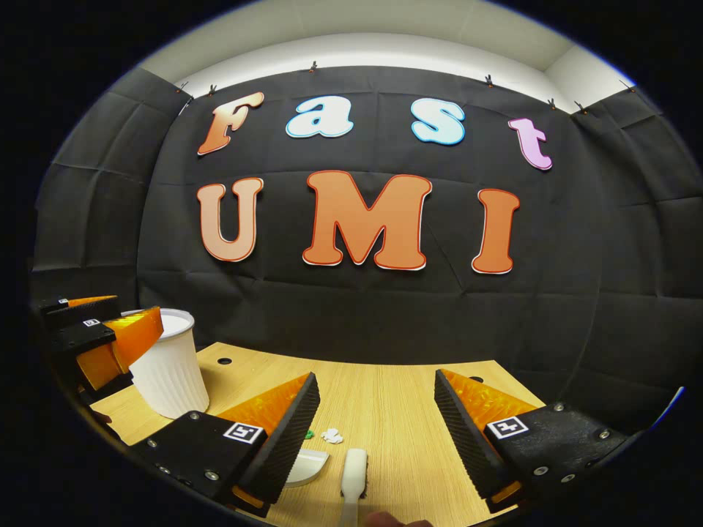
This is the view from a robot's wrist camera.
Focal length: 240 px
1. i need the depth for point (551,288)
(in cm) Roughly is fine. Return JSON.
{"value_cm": 51}
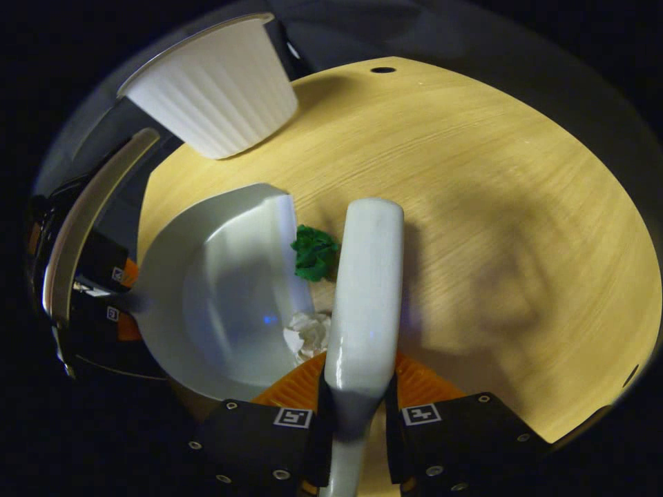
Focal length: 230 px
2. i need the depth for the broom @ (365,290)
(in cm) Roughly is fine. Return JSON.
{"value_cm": 10}
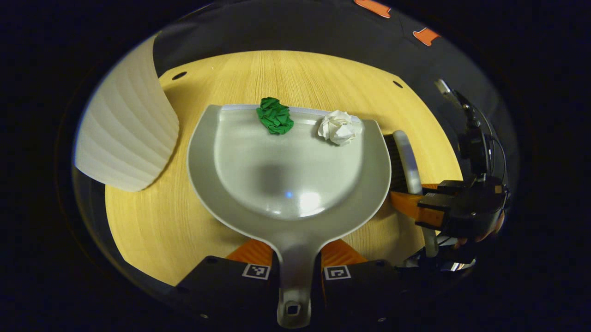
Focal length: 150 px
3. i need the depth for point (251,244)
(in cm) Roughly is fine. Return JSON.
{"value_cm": 10}
